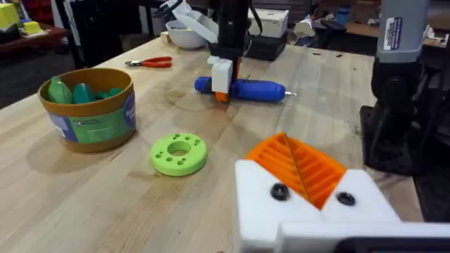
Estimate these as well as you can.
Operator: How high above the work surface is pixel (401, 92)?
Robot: 112 millimeters
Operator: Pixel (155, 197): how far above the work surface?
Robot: 0 millimeters
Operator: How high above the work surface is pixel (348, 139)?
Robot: 0 millimeters
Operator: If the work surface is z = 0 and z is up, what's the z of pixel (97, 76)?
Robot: 86 millimeters
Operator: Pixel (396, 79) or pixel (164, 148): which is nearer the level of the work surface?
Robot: pixel (164, 148)
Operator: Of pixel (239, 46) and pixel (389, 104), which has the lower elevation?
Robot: pixel (389, 104)
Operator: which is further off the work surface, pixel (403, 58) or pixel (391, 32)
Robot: pixel (391, 32)
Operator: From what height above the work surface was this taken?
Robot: 285 millimeters
